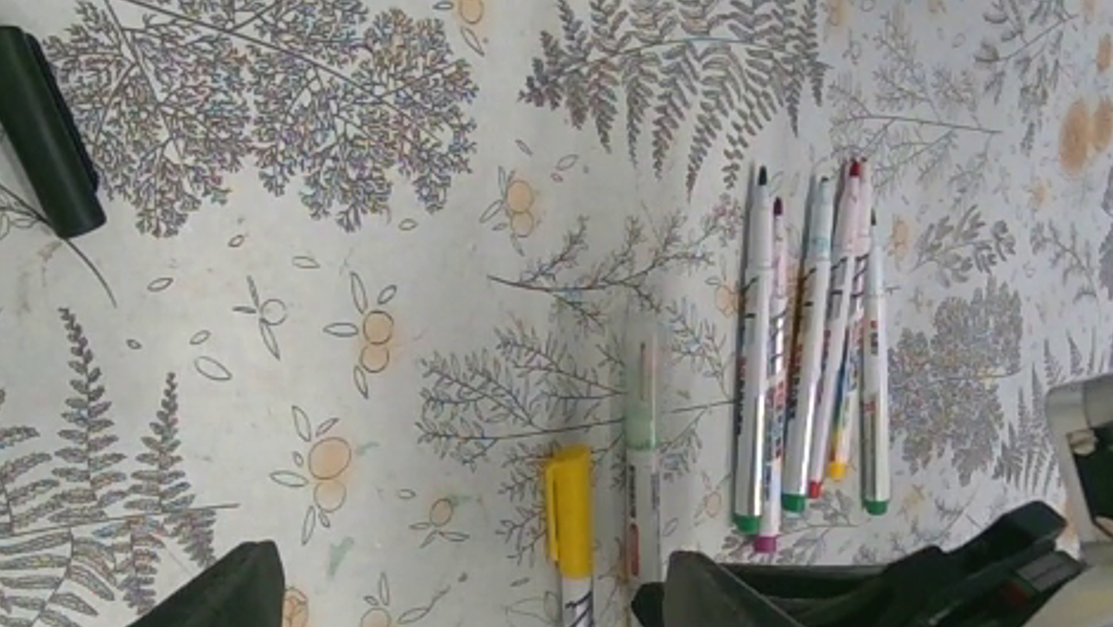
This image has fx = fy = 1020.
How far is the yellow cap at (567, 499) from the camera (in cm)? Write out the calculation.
Actual size ≈ 4.1 cm
Edge pixels: (566, 450), (569, 575)
Apparent size = √((569 - 566)² + (575 - 450)²) = 125 px
Distance = focal length × actual size / apparent size = 1020 × 4.1 / 125 = 33.5 cm
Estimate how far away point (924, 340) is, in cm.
47.5
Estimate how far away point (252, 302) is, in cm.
24.5
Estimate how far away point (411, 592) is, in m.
0.293
